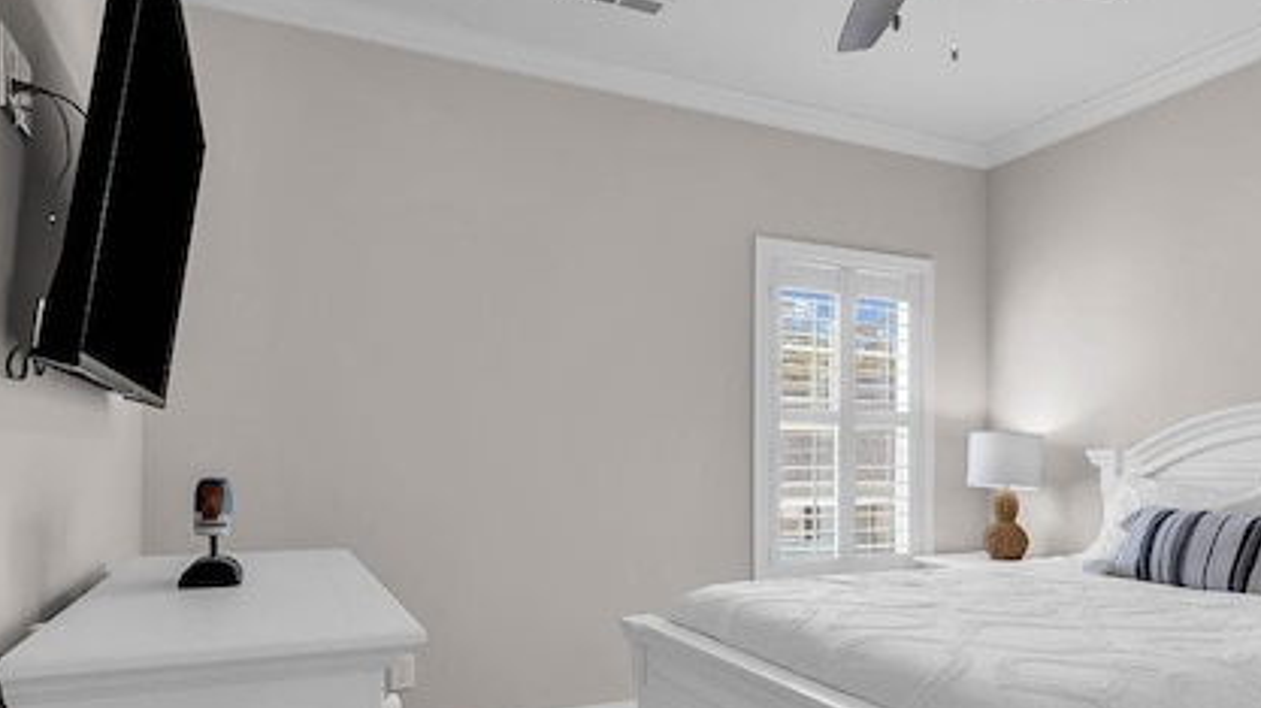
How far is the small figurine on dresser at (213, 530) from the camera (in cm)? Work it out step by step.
Edge pixels: (210, 476), (210, 588)
True span ≈ 21.1 cm
Span in the image = 588 - 476 = 112 px
Focal length ≈ 920 px
Distance from the camera = focal length * true span / span in the image = 920 * 21.1 / 112 = 173.3 cm
